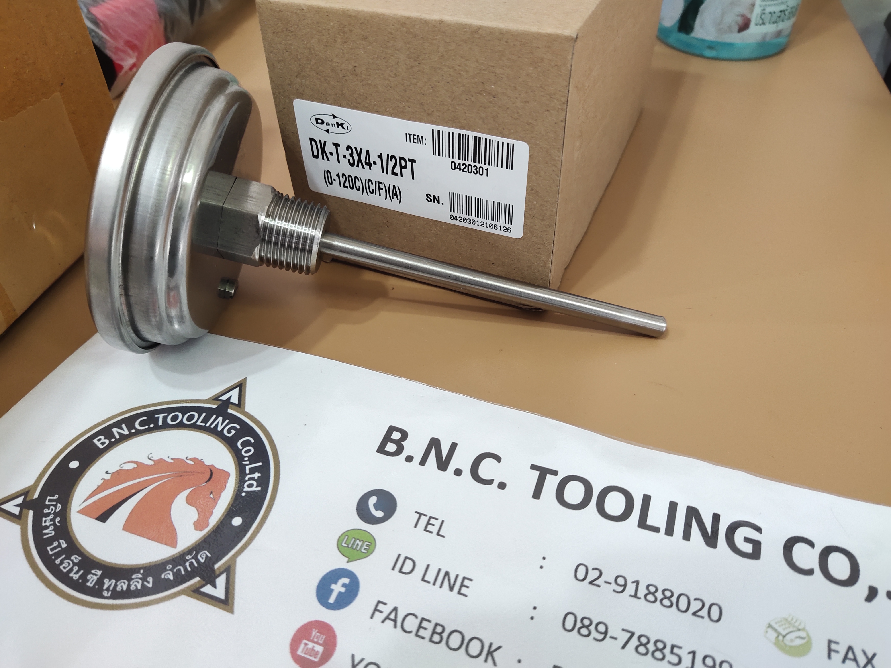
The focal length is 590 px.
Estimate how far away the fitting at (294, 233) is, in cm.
16.7
